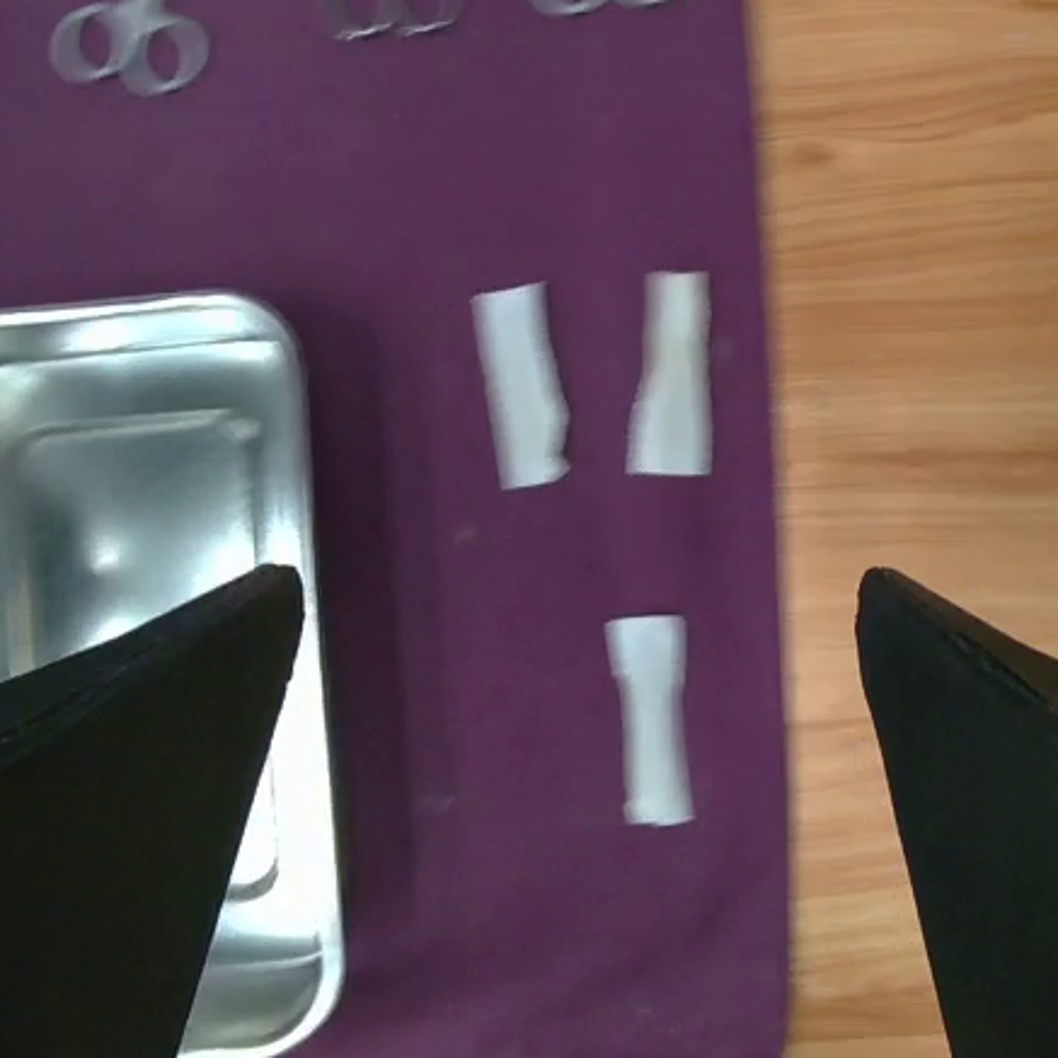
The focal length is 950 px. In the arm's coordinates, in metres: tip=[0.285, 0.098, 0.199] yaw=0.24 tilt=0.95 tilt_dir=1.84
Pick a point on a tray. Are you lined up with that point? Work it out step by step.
Tray: at (66, 470)
Going straight down, the gripper lands at: (617, 567)
Gap right in the image ≈ -0.201 m
Gap up in the image ≈ 0.035 m
Image right, in the arm's axes = (cos(yaw), sin(yaw)) = (cos(0.24), sin(0.24)) = (0.971, 0.238)
Image up, in the arm's axes = (-sin(yaw), cos(yaw)) = (-0.238, 0.971)
Move = gap right × image right + gap up × image up = -0.201 × (0.971, 0.238) + 0.035 × (-0.238, 0.971) = (-0.204, -0.014) m
Goal = tip + move = (0.285, 0.098) + (-0.204, -0.014) = (0.081, 0.084) m
Length of the move = √((-0.204)² + (-0.014)²) = 0.204 m
Lined up (within 0.02 m)? 0.204 ≥ 0.02, so no
